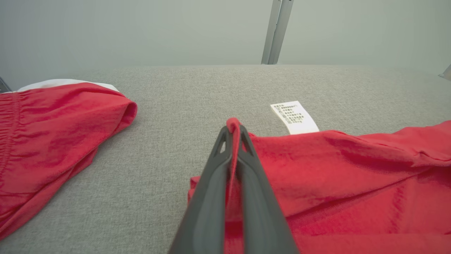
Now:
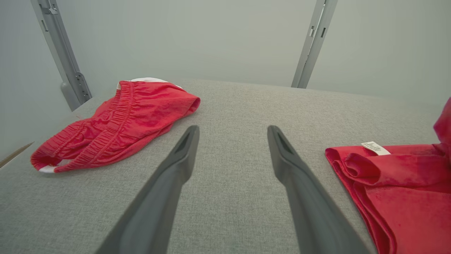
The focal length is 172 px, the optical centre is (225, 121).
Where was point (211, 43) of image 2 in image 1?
[160, 17]
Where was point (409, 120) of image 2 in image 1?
[396, 91]
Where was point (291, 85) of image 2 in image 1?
[262, 61]
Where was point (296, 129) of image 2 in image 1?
[277, 127]
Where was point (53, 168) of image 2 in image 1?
out of view
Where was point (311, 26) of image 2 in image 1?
out of view
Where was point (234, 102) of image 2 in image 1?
[192, 97]
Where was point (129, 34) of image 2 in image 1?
[49, 15]
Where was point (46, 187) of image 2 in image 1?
out of view
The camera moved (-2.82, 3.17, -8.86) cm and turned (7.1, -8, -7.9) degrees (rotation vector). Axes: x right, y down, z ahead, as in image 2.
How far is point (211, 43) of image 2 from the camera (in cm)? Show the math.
Match in image 1: (160, 17)
Lens distortion: small
With the camera's turn undone = (160, 17) rotated by (-7.1, 8, 7.9) degrees = (201, 42)
Disparity in x = 201 − 211 = -10 px
Pixels from centre = 201 − 225 = -24 px
Depth = (focal length × move right − pixels from centre × move ahead) ÷ disparity = (172 × (-2.82) − (-24) × (-8.86)) ÷ (-10) = (-485.04 − 212.64) ÷ (-10) = -697.68 ÷ (-10) = 69.8 cm
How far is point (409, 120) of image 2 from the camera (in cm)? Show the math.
Match in image 1: (396, 91)
Lens distortion: too large to triangulate
Depth ≈ 36.8 cm
